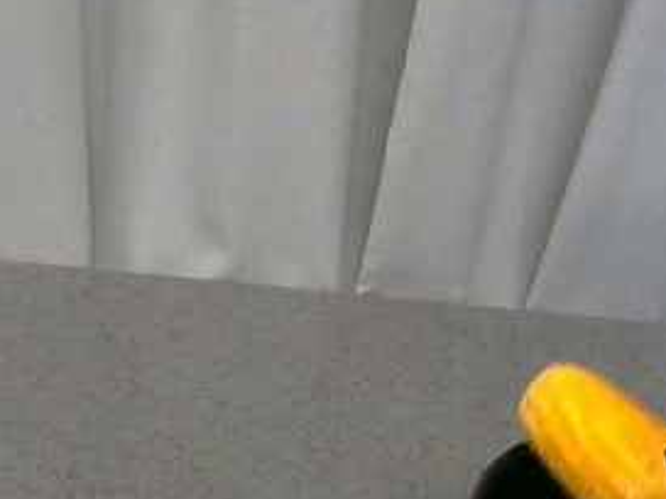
Q: Guess how far the spot at (167,128) is from the lens. Use centimeters. Just the number.
A: 68.3
Q: The spot at (361,221) further away than the spot at (211,370)?
A: Yes.
Q: Tell me the distance from the viewpoint to the spot at (113,211). Use centimeters. Just the number.
A: 71.5
Q: please estimate depth for the spot at (473,135)
Use centimeters. Just the number.
A: 67.6
